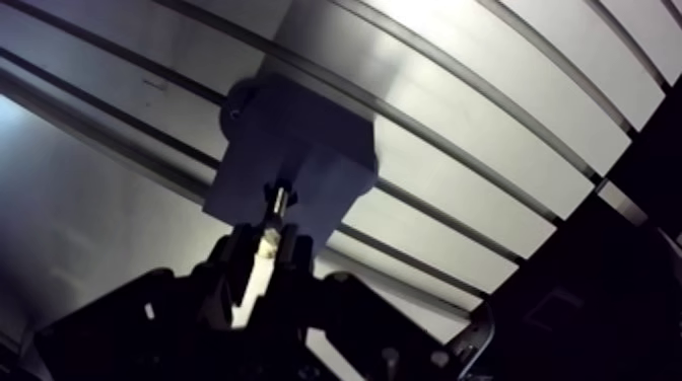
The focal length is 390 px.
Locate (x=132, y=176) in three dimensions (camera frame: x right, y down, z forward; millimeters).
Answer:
(-163, -19, 280)

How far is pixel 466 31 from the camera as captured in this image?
0.219 m

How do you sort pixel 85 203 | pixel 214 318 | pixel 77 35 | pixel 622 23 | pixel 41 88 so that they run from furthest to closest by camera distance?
pixel 85 203 → pixel 41 88 → pixel 77 35 → pixel 622 23 → pixel 214 318

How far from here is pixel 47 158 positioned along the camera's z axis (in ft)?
0.913

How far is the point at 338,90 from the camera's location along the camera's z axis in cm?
24.8

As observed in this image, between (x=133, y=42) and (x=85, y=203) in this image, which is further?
(x=85, y=203)

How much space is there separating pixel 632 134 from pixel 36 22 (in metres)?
0.497

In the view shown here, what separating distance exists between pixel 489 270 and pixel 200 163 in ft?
0.849

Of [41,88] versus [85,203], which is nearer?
[41,88]

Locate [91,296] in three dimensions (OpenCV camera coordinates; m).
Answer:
(-0.284, 0.111, 0.377)

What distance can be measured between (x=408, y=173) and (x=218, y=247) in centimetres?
16.1

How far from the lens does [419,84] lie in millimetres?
241

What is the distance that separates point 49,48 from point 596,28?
41.2cm

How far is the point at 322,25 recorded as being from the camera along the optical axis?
0.224 metres

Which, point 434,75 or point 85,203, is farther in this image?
point 85,203

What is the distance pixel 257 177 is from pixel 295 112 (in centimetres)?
4.1

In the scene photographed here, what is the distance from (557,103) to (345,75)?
15.1 cm

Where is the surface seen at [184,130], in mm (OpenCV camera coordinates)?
(-114, -53, 271)

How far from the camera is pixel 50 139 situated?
0.876 feet

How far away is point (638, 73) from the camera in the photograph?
0.213 meters

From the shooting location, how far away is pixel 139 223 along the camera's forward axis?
309mm

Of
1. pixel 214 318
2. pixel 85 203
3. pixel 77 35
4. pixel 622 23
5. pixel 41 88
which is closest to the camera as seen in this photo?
pixel 214 318

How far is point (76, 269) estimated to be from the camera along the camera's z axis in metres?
0.354
